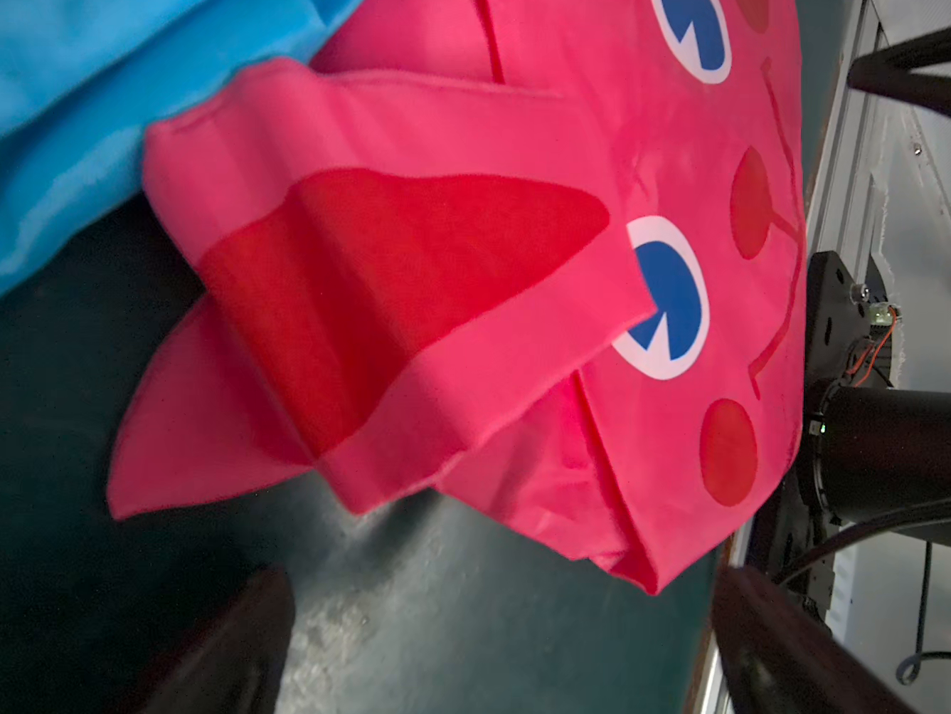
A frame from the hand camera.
Operator: What's the lateral misalignment of the fabric near (619, 440) relative to the jaws? Roughly is fine.
Robot: 3 cm right
Operator: Compute the distance along the gripper's forward axis from the finger tips to the fabric near (619, 440). Roughly is fine.
Robot: about 4 cm
